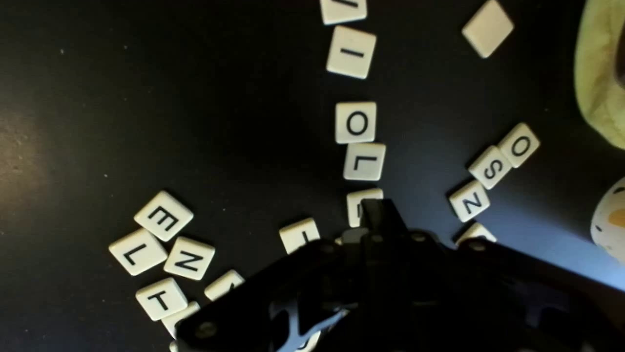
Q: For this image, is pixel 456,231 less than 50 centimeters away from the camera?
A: yes
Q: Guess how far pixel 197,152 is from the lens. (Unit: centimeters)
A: about 16.2 centimeters
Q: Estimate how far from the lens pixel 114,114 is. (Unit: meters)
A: about 0.149 meters
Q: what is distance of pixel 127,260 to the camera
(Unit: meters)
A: about 0.171 meters
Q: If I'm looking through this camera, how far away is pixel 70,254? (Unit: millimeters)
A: about 166 millimeters
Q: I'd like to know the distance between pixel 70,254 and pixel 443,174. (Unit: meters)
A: about 0.190 meters
